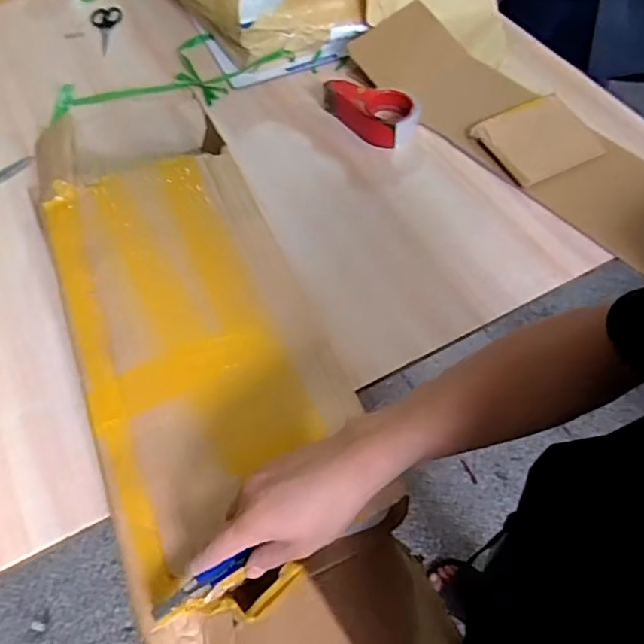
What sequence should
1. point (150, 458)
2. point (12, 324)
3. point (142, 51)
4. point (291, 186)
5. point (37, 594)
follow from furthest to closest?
point (37, 594)
point (142, 51)
point (291, 186)
point (12, 324)
point (150, 458)

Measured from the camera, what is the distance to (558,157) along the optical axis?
0.919 m

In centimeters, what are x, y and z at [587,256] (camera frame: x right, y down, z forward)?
(38.7, -9.6, 82.7)

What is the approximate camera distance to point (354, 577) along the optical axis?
1.894 feet

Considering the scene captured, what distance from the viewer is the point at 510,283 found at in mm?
807

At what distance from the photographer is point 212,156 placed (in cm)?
80.3

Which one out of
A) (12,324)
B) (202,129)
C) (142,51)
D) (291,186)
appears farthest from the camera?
(142,51)

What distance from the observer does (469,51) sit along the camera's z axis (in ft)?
3.563

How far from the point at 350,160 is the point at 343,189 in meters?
0.075

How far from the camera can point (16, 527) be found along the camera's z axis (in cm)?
63.4

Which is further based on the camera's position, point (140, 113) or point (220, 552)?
point (140, 113)

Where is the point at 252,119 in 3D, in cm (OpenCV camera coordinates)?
(-12.5, -36.2, 101.5)

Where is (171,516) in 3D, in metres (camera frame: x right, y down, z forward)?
(-0.138, 0.179, 0.521)

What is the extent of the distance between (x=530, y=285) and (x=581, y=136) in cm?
30.8

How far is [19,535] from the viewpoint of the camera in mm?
628

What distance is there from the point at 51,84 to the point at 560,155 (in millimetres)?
943

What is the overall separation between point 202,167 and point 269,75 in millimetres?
411

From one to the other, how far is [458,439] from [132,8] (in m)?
1.244

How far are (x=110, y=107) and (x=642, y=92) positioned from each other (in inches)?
67.55

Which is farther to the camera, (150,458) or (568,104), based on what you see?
(568,104)

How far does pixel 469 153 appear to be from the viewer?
3.107 ft

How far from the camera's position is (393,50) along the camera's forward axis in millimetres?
1061

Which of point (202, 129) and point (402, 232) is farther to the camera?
point (202, 129)
